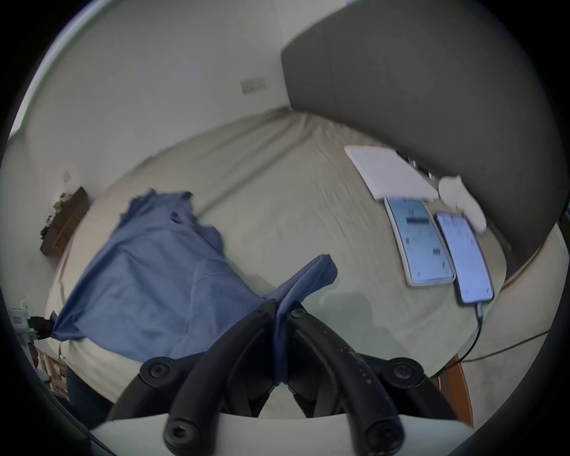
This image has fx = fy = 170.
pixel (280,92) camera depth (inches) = 40.3
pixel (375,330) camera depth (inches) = 5.4
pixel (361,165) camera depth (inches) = 13.1
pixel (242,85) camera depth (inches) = 36.4
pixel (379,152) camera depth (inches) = 14.4
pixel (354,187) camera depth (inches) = 11.4
